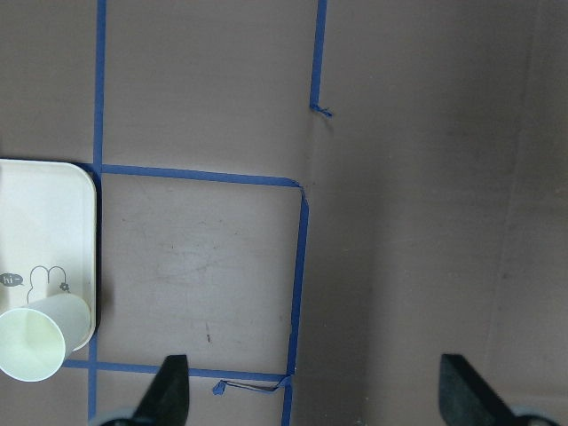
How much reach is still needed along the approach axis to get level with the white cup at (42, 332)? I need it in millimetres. Approximately 305 millimetres
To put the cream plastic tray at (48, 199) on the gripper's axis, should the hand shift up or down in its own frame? Up
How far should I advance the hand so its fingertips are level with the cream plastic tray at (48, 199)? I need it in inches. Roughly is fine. Approximately 13 inches
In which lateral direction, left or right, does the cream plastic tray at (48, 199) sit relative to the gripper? Left
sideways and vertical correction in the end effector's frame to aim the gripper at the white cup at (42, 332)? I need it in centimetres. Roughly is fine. Left 30 centimetres, then down 12 centimetres
